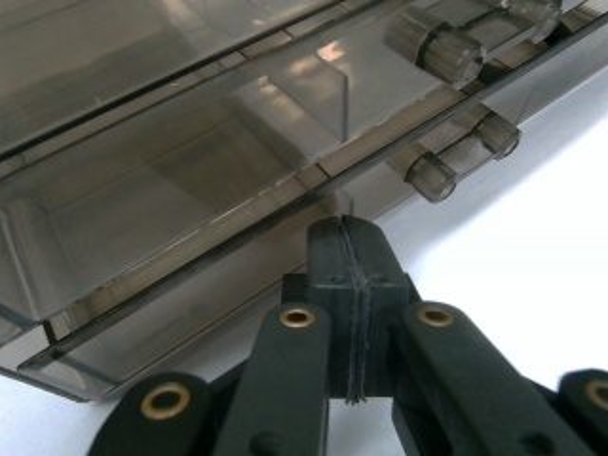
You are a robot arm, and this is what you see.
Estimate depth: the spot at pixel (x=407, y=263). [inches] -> 5 in.
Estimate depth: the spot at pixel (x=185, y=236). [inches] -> 3 in.
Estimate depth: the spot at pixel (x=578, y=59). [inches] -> 5 in.
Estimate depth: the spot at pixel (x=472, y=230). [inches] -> 5 in.
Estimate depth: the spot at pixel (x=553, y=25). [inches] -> 3 in.
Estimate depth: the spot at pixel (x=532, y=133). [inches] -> 6 in.
